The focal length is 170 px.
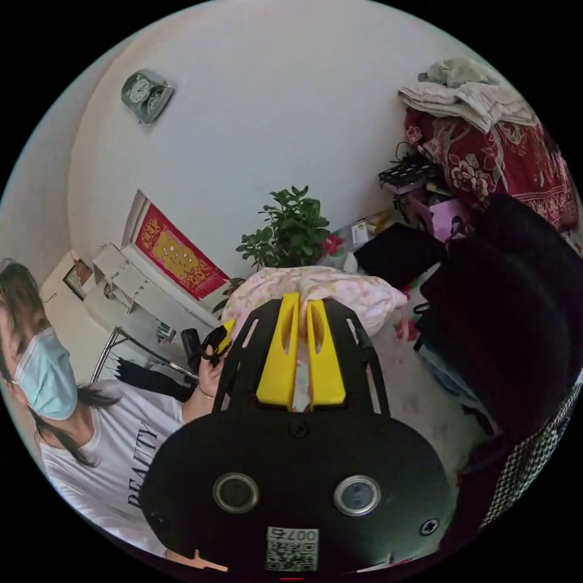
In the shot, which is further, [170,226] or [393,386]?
[170,226]

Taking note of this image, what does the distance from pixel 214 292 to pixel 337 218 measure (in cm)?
155.4

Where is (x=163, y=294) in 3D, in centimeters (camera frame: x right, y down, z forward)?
(-165.1, -3.1, 181.2)

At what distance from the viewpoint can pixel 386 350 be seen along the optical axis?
1.548 ft

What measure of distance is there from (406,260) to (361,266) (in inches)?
6.91

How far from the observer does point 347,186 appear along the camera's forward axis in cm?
81.6

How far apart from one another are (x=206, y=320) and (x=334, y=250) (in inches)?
82.63

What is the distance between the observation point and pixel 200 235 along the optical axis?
112.8cm

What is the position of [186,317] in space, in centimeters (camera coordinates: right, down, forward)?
(-142.4, 28.4, 201.9)

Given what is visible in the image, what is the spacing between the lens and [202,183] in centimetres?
84.0

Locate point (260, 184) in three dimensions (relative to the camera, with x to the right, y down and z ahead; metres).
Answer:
(-0.189, -0.640, 0.848)

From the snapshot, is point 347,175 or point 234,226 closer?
point 347,175

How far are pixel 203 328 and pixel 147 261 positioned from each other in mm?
1158

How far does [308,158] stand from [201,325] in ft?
7.476

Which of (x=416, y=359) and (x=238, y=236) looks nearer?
(x=416, y=359)

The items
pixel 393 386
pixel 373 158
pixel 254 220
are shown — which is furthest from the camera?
pixel 254 220

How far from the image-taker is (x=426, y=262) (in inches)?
18.99

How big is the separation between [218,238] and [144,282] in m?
1.409

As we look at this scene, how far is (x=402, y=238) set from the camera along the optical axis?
591 mm

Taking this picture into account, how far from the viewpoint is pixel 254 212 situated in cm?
97.7

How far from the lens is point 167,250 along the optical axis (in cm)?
142.3

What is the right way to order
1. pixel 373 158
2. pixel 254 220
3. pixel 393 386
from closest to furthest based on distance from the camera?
pixel 393 386, pixel 373 158, pixel 254 220

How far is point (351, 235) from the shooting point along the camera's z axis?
31.62 inches
